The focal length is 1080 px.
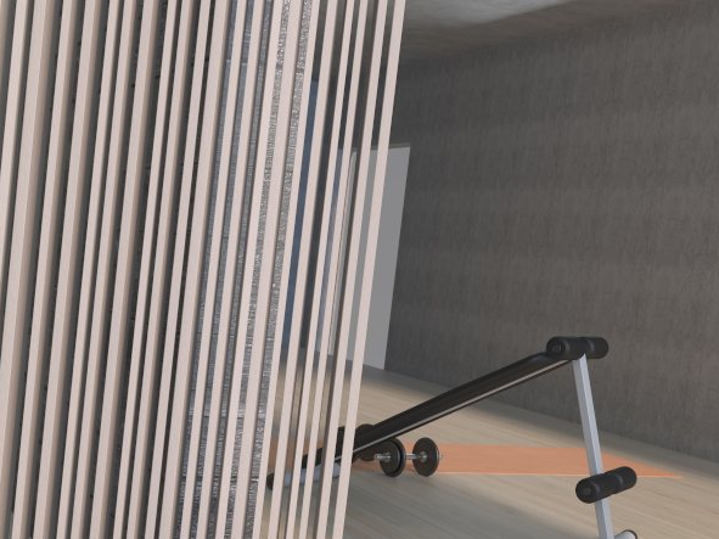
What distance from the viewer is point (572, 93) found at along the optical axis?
790 cm

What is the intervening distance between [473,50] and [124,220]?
25.7ft

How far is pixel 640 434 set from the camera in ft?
22.8

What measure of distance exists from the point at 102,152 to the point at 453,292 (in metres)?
7.54

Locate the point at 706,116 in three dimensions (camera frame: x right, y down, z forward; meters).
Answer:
(2.10, -0.92, 6.78)

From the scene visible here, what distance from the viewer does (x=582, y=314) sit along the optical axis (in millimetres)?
7551

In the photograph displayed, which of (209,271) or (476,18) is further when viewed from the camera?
(476,18)

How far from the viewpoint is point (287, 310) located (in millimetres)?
11380

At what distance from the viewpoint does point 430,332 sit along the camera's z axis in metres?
9.18

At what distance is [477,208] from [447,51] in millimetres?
1421

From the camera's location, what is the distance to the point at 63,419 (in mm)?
1537

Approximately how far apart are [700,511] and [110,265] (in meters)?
3.92

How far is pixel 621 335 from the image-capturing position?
23.6ft

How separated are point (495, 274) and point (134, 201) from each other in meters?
7.06

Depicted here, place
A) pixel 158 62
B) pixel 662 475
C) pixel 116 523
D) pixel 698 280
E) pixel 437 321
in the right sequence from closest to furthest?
1. pixel 116 523
2. pixel 158 62
3. pixel 662 475
4. pixel 698 280
5. pixel 437 321

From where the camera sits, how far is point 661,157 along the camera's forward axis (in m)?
7.07

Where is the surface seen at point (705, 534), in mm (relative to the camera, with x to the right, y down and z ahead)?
(1372, 1057, 4344)

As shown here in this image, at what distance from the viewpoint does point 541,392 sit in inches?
308

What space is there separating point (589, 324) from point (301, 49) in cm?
560

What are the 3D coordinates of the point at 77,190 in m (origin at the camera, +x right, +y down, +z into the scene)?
(-0.39, -0.11, 1.49)

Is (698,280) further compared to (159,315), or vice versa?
(698,280)

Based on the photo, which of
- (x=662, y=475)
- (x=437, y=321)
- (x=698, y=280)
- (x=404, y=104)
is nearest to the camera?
(x=662, y=475)

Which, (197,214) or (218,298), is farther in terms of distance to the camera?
(218,298)
